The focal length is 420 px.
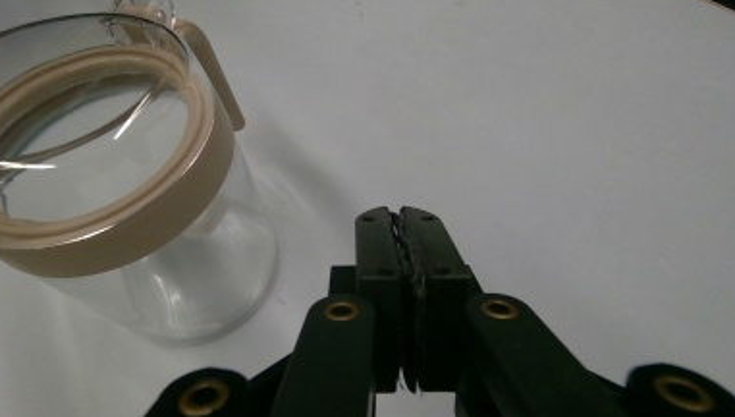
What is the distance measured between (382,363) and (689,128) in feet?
0.816

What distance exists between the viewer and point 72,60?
13.6 cm

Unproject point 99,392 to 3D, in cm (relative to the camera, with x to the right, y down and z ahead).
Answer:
(-11.0, 7.6, 16.7)

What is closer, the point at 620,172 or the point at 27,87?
the point at 27,87

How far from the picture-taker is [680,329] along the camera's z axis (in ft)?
0.576

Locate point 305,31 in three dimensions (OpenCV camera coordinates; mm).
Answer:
(-43, -122, 290)

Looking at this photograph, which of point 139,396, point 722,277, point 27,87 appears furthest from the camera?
point 722,277

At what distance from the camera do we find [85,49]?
139mm

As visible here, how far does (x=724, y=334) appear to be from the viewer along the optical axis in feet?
0.571

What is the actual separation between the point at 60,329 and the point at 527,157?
24.1 cm

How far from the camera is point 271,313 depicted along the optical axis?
184 millimetres

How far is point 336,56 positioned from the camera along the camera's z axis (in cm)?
27.5

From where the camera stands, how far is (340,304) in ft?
0.229

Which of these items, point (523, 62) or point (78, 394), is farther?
point (523, 62)

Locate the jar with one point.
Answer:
[95, 174]

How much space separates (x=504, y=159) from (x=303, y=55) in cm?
14.7

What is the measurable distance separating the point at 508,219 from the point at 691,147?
11.3 cm

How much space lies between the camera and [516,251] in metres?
0.196
